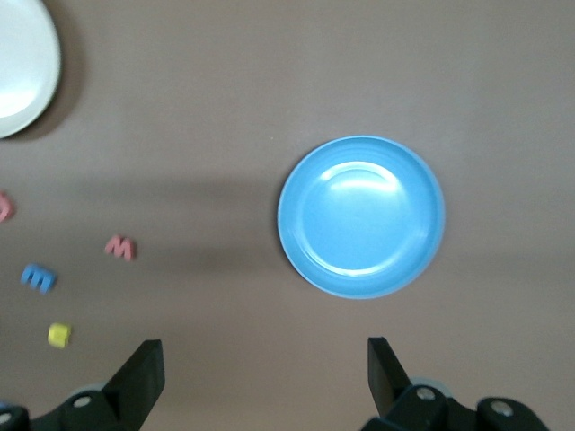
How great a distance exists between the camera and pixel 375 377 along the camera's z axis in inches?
5.33

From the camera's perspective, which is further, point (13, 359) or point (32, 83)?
point (13, 359)

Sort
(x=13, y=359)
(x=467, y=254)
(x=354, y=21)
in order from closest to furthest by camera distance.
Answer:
(x=354, y=21), (x=467, y=254), (x=13, y=359)

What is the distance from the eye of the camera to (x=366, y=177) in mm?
428

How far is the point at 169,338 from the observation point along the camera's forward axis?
1.526ft

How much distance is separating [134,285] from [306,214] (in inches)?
9.69

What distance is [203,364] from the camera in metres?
0.47

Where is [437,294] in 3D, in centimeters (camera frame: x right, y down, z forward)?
(19.2, 10.1, 45.1)

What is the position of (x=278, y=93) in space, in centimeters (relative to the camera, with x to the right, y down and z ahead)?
(-1.4, -15.0, 42.3)

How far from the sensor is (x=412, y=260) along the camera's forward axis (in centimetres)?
42.9

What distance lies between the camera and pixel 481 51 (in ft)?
1.35

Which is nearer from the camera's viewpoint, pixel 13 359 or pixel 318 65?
pixel 318 65

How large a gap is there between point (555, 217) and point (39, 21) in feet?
2.21

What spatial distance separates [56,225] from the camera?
44.9 cm

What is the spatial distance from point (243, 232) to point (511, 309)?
1.194ft

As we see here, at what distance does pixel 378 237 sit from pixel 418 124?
147 millimetres

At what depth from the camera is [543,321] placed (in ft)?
1.48

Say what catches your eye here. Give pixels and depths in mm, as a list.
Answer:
- blue plate (361, 217): 435 mm
